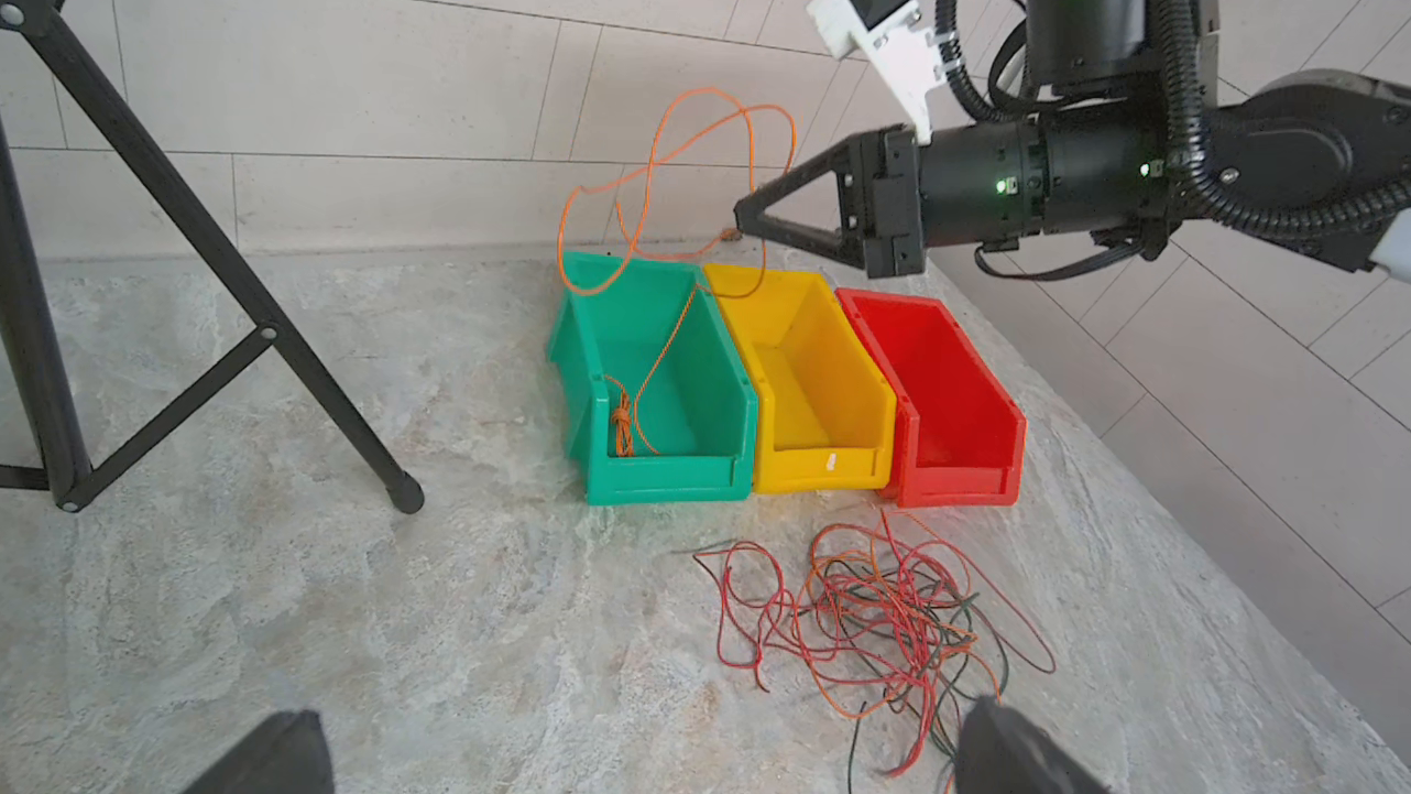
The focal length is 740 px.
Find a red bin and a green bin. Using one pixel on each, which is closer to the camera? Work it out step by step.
Red bin: at (960, 417), depth: about 63.8 cm
Green bin: at (696, 417), depth: about 57.4 cm
Depths: 57.4 < 63.8
Closer: green bin
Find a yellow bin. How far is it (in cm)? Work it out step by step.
Location: (828, 404)
Opposite edges: (785, 271), (836, 488)
Size in pixels = sqrt((836 - 785)^2 + (488 - 271)^2) = 223 px
Physical size: about 18.7 cm
Distance = focal length * physical size / size in pixels = 740 * 18.7 / 223 = 62.1 cm
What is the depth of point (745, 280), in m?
0.633
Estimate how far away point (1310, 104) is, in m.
0.297
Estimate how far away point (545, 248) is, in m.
0.673
